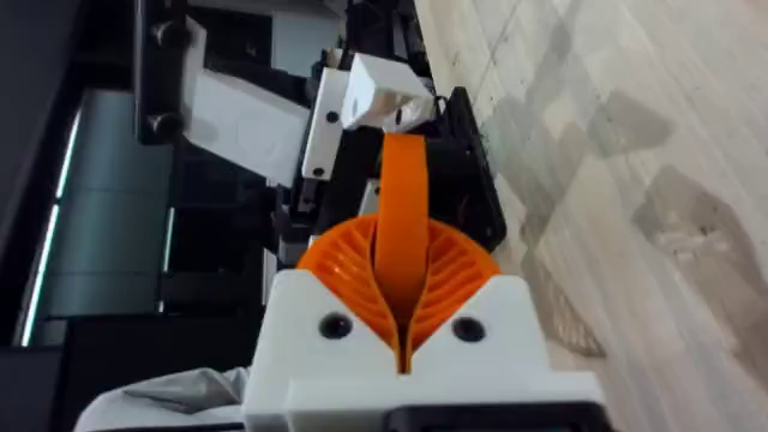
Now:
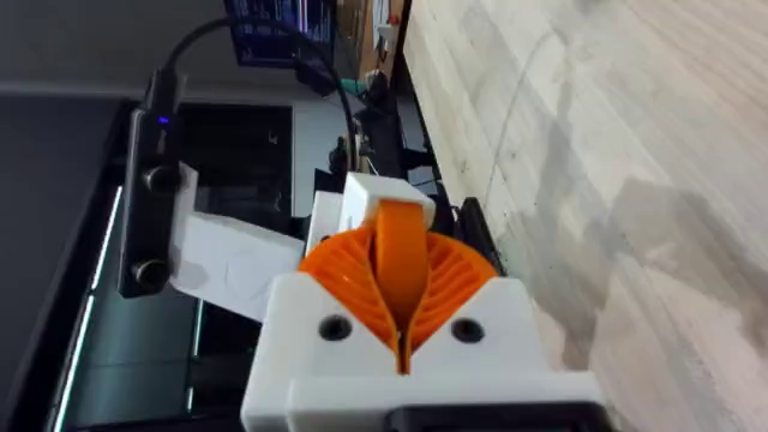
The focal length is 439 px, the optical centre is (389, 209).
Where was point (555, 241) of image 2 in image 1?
[538, 114]
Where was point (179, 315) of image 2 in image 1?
[149, 227]
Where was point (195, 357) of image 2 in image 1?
[165, 272]
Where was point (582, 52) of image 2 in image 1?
out of view
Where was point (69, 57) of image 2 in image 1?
out of view
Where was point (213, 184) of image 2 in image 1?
hidden
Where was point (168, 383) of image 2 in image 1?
[139, 292]
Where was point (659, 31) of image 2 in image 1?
out of view
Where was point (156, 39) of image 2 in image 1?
out of view
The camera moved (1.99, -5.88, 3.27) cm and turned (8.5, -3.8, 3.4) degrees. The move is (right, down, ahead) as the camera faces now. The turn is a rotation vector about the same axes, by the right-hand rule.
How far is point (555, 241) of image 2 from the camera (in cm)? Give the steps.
In image 1: (538, 114)
Lens distortion: small
With the camera's turn undone = (538, 114) rotated by (-8.5, 3.8, -3.4) degrees = (563, 170)
Shift in y = 170 - 241 = -71 px
Pixels from centre = 170 - 209 = -39 px
Depth = (focal length · move down - pixels from centre · move ahead) / shift = (439 · (-5.88) - (-39) · 3.27) / (-71) = (-2581.32 - (-127.53)) / (-71) = -2453.79 / (-71) = 34.6 cm
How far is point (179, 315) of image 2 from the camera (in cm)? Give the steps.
In image 1: (149, 227)
Lens distortion: small
With the camera's turn undone = (149, 227) rotated by (-8.5, 3.8, -3.4) degrees = (185, 305)
Shift in y = 305 - 315 = -10 px
Pixels from centre = 305 - 209 = 96 px
Depth = (focal length · move down - pixels from centre · move ahead) / shift = (439 · (-5.88) - 96 · 3.27) / (-10) = (-2581.32 - 313.92) / (-10) = -2895.24 / (-10) = 289.5 cm
